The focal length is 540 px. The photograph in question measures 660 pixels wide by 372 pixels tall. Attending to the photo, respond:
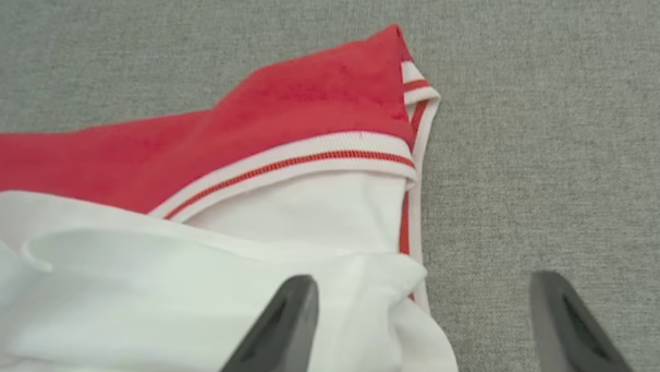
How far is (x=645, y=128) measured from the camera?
0.614 ft

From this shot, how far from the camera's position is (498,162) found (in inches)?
7.44

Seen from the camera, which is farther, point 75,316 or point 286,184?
point 286,184

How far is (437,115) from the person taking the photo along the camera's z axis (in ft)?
0.669

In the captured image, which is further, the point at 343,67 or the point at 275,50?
the point at 275,50

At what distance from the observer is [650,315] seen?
0.153 m

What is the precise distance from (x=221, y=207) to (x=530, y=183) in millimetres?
104

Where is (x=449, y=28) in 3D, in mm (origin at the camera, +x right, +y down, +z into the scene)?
(50, -65, 226)

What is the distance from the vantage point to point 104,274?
0.141 m

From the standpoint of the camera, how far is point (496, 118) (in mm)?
199

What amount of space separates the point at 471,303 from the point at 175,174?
0.107 meters

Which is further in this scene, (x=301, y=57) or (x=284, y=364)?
(x=301, y=57)

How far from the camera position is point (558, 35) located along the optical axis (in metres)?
0.216

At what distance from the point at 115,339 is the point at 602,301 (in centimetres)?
14.1

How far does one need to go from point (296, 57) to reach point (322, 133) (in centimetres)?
6.1

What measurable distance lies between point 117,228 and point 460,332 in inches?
3.97

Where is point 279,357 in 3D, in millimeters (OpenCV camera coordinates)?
(-8, 27, 84)

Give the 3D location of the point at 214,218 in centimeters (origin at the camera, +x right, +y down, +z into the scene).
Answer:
(-3.6, 1.1, 17.4)

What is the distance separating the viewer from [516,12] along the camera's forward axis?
22.6 cm

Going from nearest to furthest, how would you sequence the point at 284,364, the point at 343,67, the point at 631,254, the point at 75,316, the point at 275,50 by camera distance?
the point at 284,364, the point at 75,316, the point at 631,254, the point at 343,67, the point at 275,50

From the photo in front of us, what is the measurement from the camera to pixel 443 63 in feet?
0.710

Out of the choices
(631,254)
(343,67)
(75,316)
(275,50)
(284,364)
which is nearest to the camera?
(284,364)

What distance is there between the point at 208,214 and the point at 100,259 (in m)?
0.041
